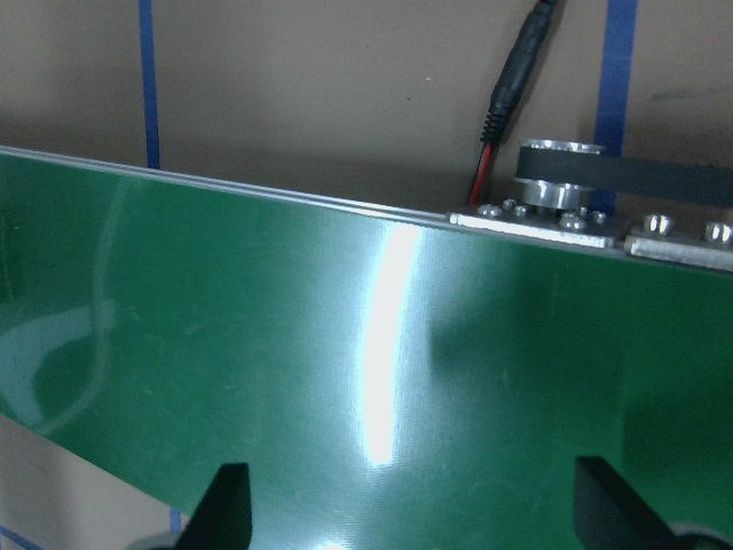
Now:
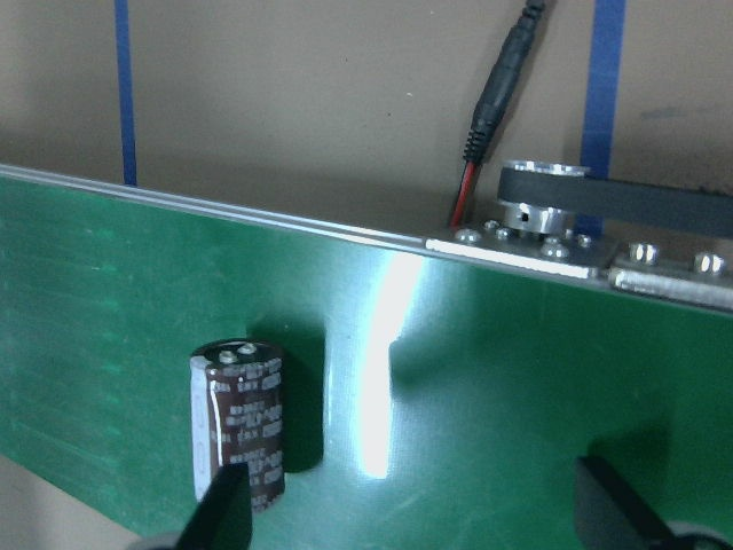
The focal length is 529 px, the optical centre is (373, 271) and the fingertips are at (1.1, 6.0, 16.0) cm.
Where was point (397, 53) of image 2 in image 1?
[417, 39]
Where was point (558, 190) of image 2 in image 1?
[574, 167]
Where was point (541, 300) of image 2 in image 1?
[559, 270]
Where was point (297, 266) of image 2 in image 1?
[319, 242]
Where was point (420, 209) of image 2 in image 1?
[439, 189]
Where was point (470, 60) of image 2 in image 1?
[487, 45]
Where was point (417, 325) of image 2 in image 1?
[440, 299]
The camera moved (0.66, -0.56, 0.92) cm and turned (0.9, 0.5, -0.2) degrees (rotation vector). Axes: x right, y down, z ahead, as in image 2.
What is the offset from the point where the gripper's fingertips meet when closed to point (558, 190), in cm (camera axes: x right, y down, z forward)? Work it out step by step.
Same point in image 1: (574, 167)
Lens distortion: small
With the camera's turn undone = (574, 167) rotated by (-0.9, -0.5, 0.2) degrees = (568, 177)
Disparity in y = 177 - 190 = -13 px
Pixels from centre = 177 - 271 = -94 px
Depth = (focal length × move down - pixels from centre × move ahead) / disparity = (529 × (-0.56) - (-94) × 0.92) / (-13) = (-296.24 - (-86.48)) / (-13) = -209.76 / (-13) = 16.1 cm
Right of the camera = (x - centre x) × depth / focal length = (558 - 373) × 16.1 / 529 = 5.6 cm
Down from the camera = (y - centre y) × depth / focal length = (190 - 271) × 16.1 / 529 = -2.5 cm
Offset = (right, down, depth) - fingertips = (5.6, -2.5, 16.1) - (1.1, 6.0, 16.0) = (4.5, -8.5, 0.1) cm
Between the fingers? no
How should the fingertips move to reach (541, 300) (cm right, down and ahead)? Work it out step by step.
Same point in image 1: (559, 270)
Lens distortion: small
With the camera's turn undone = (559, 270) rotated by (-0.9, -0.5, 0.2) degrees = (554, 279)
Disparity in y = 279 - 300 = -21 px
Pixels from centre = 279 - 271 = 8 px
Depth = (focal length × move down - pixels from centre × move ahead) / disparity = (529 × (-0.56) - 8 × 0.92) / (-21) = (-296.24 - 7.36) / (-21) = -303.6 / (-21) = 14.5 cm
Right of the camera = (x - centre x) × depth / focal length = (541 - 373) × 14.5 / 529 = 4.6 cm
Down from the camera = (y - centre y) × depth / focal length = (300 - 271) × 14.5 / 529 = 0.8 cm
Offset = (right, down, depth) - fingertips = (4.6, 0.8, 14.5) - (1.1, 6.0, 16.0) = (3.5, -5.2, -1.5) cm
Between the fingers? no
